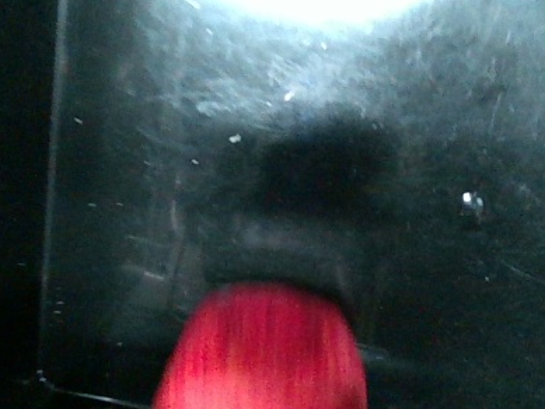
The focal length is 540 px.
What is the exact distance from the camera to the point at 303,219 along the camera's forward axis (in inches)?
7.66

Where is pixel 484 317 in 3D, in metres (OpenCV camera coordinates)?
(0.078, 0.042, 0.197)

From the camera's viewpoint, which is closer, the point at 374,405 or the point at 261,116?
the point at 261,116

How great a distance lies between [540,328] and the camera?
0.196 m

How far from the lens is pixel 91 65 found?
0.617ft

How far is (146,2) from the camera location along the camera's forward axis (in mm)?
181

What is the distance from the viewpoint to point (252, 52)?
181 mm

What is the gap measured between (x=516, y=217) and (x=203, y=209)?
11.1cm

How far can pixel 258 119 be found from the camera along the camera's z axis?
18.7 centimetres

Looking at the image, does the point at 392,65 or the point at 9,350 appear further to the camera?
the point at 9,350

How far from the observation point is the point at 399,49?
0.177 metres

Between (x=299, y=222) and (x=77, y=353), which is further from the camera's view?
(x=77, y=353)

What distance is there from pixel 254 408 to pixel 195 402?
0.64 inches

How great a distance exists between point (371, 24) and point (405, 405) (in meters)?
0.143

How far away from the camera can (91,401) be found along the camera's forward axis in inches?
8.72

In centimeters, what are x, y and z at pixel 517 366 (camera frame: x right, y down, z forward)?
(9.3, 6.2, 20.1)

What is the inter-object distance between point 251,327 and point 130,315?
76mm

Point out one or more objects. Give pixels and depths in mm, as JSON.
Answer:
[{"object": "black box", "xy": [467, 157], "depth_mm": 184}]
